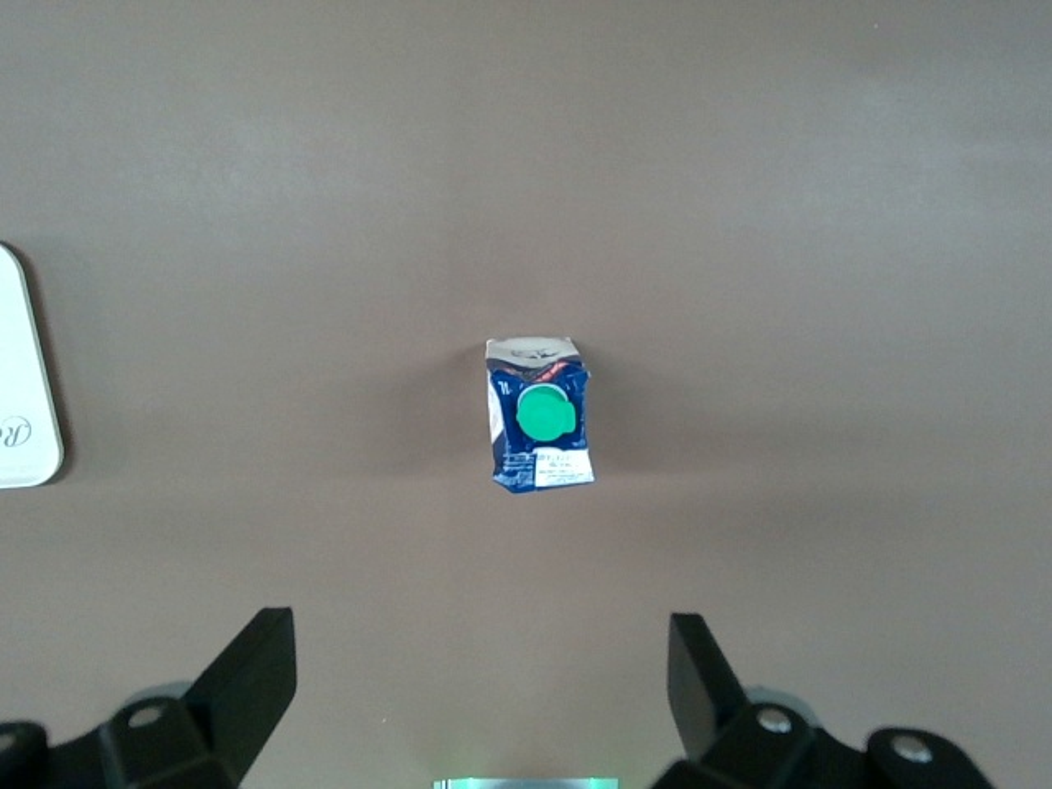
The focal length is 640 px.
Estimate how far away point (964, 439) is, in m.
0.599
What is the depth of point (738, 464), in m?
0.598
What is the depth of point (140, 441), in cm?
57.7
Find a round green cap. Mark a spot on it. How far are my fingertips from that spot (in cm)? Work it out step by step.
Where the fingertips would meet: at (488, 628), depth: about 16.4 cm
Round green cap: at (546, 418), depth: about 38.2 cm
Ahead = object depth - fingertip depth = 38.2 - 16.4 = 21.8 cm
Right of the fingertips: about 2.1 cm
Down from the fingertips: about -4.7 cm
Straight-line distance = sqrt(ahead^2 + right^2 + down^2) = sqrt(21.8^2 + 2.1^2 + (-4.7)^2) = 22.4 cm
